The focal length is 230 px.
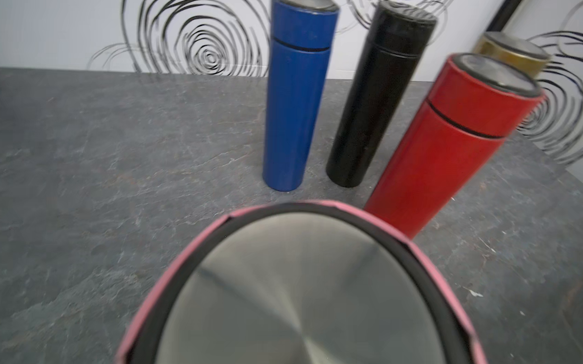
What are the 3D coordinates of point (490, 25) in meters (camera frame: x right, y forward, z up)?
(0.562, 0.623, 0.413)

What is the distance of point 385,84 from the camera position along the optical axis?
0.818ft

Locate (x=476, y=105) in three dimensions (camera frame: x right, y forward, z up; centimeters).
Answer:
(12.0, 14.5, 4.6)

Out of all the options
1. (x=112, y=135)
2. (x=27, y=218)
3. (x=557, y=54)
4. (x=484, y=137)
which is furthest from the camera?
(x=557, y=54)

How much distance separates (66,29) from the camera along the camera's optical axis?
463 millimetres

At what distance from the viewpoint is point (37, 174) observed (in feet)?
1.04

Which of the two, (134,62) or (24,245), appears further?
(134,62)

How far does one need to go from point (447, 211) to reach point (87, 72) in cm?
71.5

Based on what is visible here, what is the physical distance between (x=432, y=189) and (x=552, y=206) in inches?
16.06

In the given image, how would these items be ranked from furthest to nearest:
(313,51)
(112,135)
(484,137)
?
(112,135), (313,51), (484,137)

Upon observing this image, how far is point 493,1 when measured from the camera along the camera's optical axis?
23.00 inches

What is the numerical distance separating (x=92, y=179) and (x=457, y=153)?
1.376 feet

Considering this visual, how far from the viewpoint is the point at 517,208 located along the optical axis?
1.278 ft

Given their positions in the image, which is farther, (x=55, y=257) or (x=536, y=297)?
(x=536, y=297)

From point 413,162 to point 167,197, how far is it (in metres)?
0.30

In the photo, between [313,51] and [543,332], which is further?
[543,332]

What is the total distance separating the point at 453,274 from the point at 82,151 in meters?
0.54

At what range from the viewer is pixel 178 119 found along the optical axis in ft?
1.39

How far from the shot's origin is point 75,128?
37.7 cm

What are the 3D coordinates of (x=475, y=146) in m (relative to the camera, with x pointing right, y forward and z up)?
(0.131, 0.160, 0.024)

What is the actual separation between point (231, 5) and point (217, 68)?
0.434ft

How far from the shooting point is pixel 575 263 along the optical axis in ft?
1.09

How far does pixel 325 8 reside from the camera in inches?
7.59
